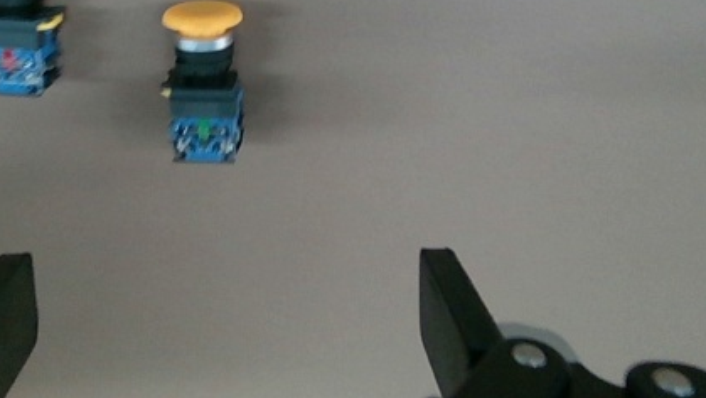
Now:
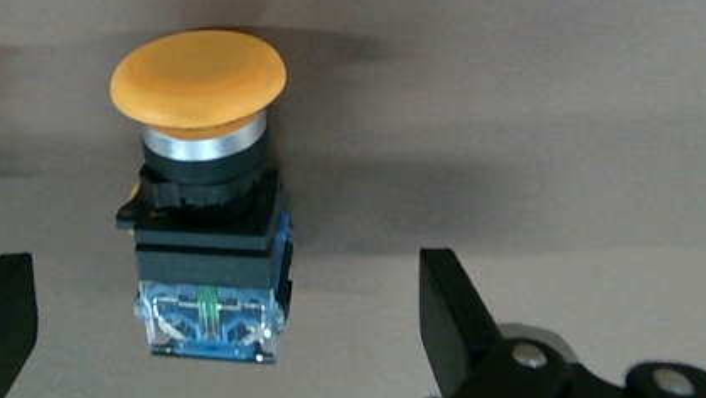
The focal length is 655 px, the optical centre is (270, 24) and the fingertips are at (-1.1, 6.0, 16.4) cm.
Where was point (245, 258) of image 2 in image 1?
[222, 103]
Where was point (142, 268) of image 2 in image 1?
[172, 110]
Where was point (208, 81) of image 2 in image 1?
[208, 14]
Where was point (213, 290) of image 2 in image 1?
[206, 121]
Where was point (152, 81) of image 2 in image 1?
[183, 14]
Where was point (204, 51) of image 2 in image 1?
[206, 4]
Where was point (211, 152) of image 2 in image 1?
[208, 48]
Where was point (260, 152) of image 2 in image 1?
[230, 52]
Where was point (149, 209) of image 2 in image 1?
[178, 79]
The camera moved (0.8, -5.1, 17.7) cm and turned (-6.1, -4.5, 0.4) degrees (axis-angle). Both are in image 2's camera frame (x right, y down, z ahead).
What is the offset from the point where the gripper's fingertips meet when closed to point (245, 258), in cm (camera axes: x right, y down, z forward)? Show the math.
Same point in image 1: (222, 103)
Lens distortion: small
With the camera's turn undone = (222, 103) rotated by (6.1, 4.5, -0.4) degrees = (274, 33)
Disparity in y = 33 - 258 = -225 px
Pixels from centre = 33 - 24 = 9 px
Depth = (focal length * move down - pixels from centre * move ahead) / disparity = (655 * (-5.1) - 9 * 17.7) / (-225) = (-3340.5 - 159.3) / (-225) = -3499.8 / (-225) = 15.6 cm
Right of the camera = (x - centre x) * depth / focal length = (245 - 270) * 15.6 / 655 = -0.6 cm
Down from the camera = (y - centre y) * depth / focal length = (258 - 24) * 15.6 / 655 = 5.6 cm
Offset = (right, down, depth) - fingertips = (-0.6, 5.6, 15.6) - (-1.1, 6.0, 16.4) = (0.5, -0.4, -0.8) cm
Would closing now pinch that exact spot? yes
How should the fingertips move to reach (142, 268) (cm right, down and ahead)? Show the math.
Same point in image 1: (172, 110)
Lens distortion: small
With the camera's turn undone = (172, 110) rotated by (6.1, 4.5, -0.4) degrees = (225, 40)
Disparity in y = 40 - 268 = -228 px
Pixels from centre = 40 - 24 = 16 px
Depth = (focal length * move down - pixels from centre * move ahead) / disparity = (655 * (-5.1) - 16 * 17.7) / (-228) = (-3340.5 - 283.2) / (-228) = -3623.7 / (-228) = 15.9 cm
Right of the camera = (x - centre x) * depth / focal length = (142 - 270) * 15.9 / 655 = -3.1 cm
Down from the camera = (y - centre y) * depth / focal length = (268 - 24) * 15.9 / 655 = 5.9 cm
Offset = (right, down, depth) - fingertips = (-3.1, 5.9, 15.9) - (-1.1, 6.0, 16.4) = (-2.0, -0.1, -0.5) cm
Would closing now pinch that exact spot? maybe
